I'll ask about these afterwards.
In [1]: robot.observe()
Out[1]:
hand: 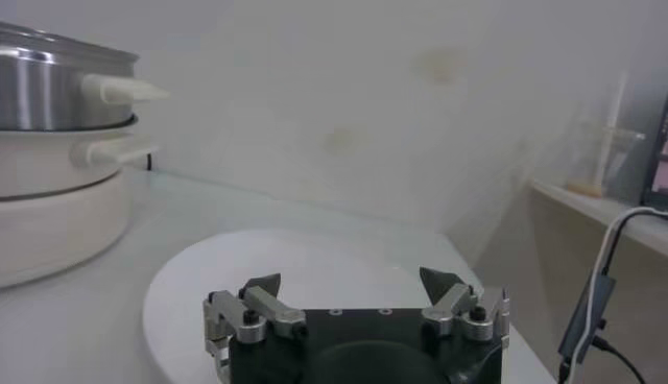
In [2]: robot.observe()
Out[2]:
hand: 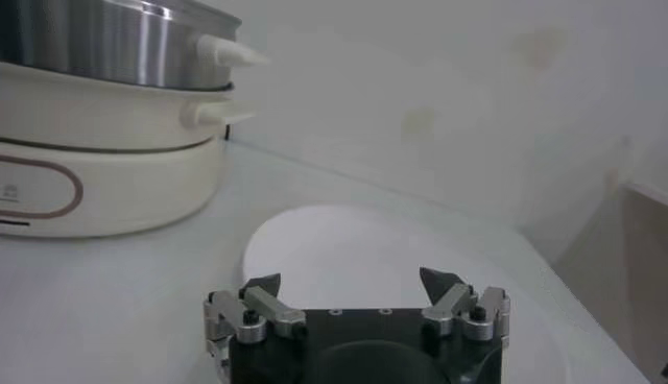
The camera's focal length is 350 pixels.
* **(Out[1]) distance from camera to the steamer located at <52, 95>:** 11.2 inches
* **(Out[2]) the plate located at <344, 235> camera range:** 17.2 inches
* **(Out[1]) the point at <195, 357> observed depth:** 10.8 inches
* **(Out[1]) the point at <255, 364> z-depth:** 5.1 inches
